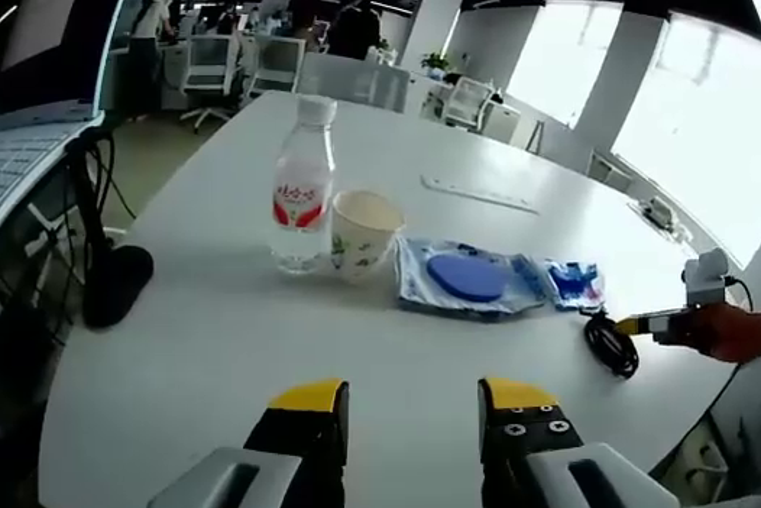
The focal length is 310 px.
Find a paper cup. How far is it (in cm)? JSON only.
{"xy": [363, 232], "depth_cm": 26.9}
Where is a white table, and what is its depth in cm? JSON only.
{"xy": [201, 337], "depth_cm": 20.4}
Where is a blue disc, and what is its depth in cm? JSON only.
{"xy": [466, 278], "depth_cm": 36.4}
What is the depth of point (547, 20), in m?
3.237
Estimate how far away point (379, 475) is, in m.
0.171
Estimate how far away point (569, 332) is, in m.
0.361
